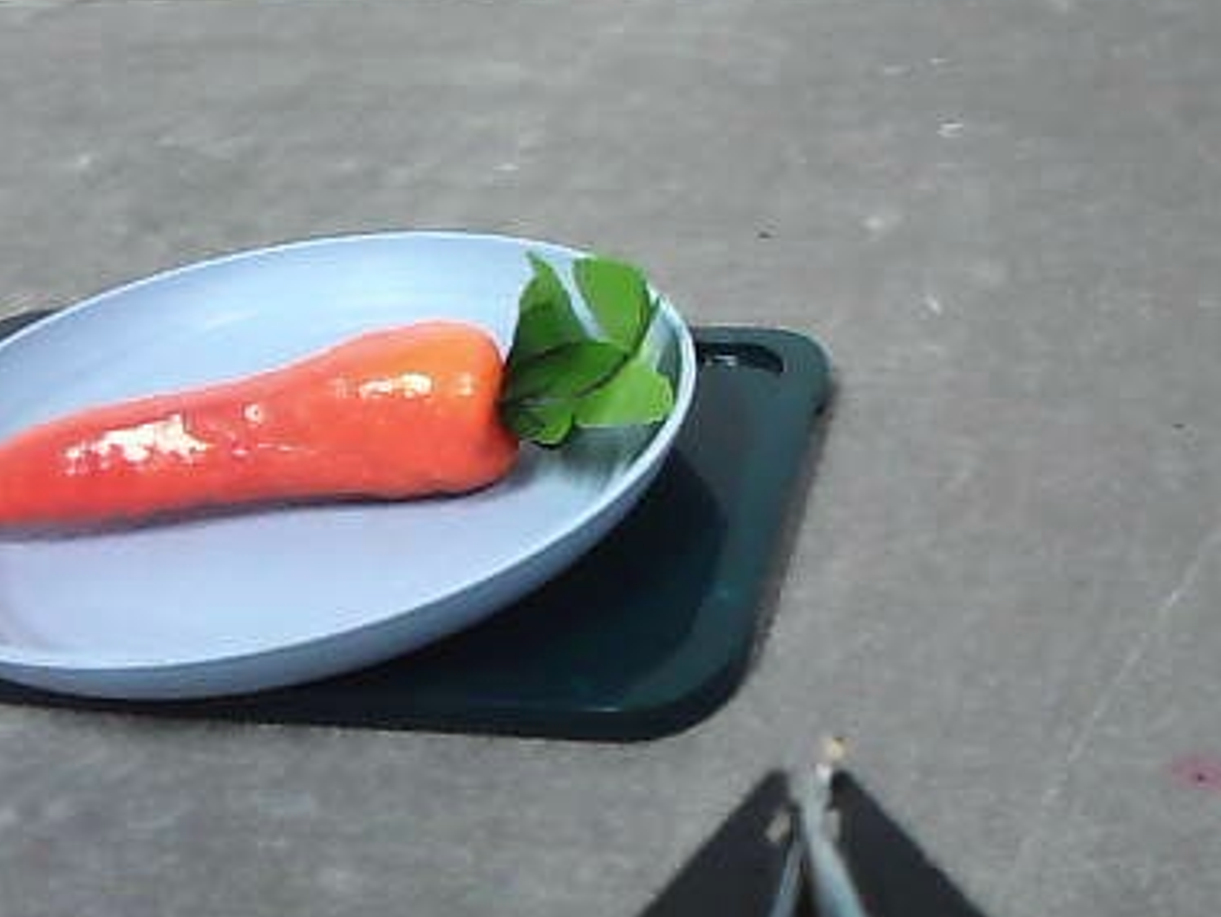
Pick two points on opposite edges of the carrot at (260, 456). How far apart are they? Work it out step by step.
Real size ≈ 14.9 cm
Opposite edges: (46, 528), (646, 327)
Size in the image = √((646 − 46)² + (528 − 327)²) = 633 px
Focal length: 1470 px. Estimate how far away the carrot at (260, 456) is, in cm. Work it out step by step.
Depth = focal length × real size ÷ size in the image = 1470 × 14.9 ÷ 633 = 34.6 cm
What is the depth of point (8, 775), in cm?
30.7
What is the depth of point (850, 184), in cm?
52.2
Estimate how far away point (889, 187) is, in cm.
51.7
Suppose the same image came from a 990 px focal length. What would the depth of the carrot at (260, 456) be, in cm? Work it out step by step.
Depth = focal length × real size ÷ size in the image = 990 × 14.9 ÷ 633 = 23.3 cm
